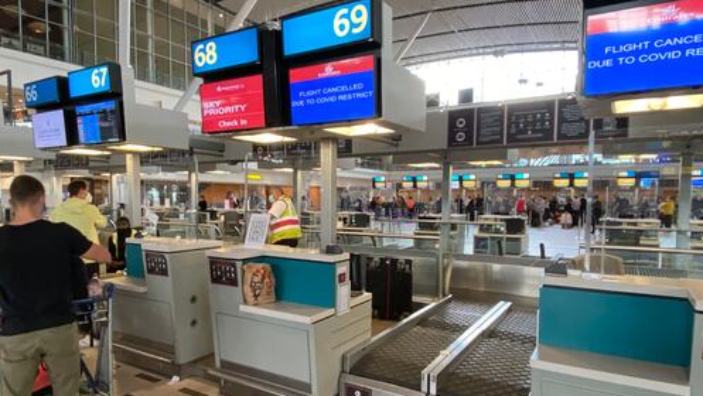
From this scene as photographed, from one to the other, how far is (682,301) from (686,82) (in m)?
1.17

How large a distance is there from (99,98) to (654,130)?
22.1 feet

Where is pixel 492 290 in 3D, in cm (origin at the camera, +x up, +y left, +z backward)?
(-142, -211, -695)

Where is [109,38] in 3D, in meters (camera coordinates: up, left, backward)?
(6.02, 9.29, -17.44)

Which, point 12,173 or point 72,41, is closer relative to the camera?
point 12,173

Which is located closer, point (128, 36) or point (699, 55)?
point (699, 55)

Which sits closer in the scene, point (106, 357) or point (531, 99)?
point (106, 357)

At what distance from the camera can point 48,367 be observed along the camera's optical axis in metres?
2.52

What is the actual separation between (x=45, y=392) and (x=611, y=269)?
15.5 feet

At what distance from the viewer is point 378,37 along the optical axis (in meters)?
3.36

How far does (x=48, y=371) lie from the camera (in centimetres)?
253

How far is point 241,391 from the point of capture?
3762 mm

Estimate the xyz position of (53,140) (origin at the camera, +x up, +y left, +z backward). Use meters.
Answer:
(0.67, 3.56, -5.31)

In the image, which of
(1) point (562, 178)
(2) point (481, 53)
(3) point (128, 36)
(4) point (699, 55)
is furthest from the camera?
(2) point (481, 53)

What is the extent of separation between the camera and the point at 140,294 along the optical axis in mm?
4469

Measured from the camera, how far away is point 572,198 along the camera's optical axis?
2034 centimetres

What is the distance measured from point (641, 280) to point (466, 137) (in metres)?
5.46

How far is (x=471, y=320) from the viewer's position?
215 inches

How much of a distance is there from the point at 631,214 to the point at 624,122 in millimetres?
7377

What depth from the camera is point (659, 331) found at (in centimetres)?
259

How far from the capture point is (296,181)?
34.1 feet

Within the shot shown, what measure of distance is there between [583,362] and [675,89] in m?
1.56

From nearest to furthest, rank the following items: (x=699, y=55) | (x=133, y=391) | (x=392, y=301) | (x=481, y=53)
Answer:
(x=699, y=55) < (x=133, y=391) < (x=392, y=301) < (x=481, y=53)
